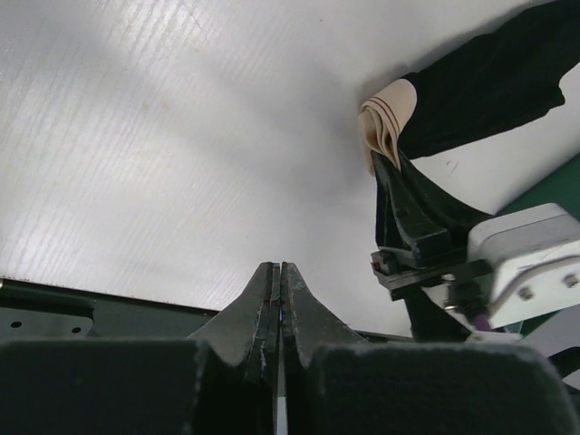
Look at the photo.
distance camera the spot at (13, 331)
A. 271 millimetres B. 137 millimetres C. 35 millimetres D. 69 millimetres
A
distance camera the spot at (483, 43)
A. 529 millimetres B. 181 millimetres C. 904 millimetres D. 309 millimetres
D
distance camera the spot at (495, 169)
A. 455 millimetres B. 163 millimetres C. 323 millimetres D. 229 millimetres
A
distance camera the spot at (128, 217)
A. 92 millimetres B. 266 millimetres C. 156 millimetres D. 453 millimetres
B
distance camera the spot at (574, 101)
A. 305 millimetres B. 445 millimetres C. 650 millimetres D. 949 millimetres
B
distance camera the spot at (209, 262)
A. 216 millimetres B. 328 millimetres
B
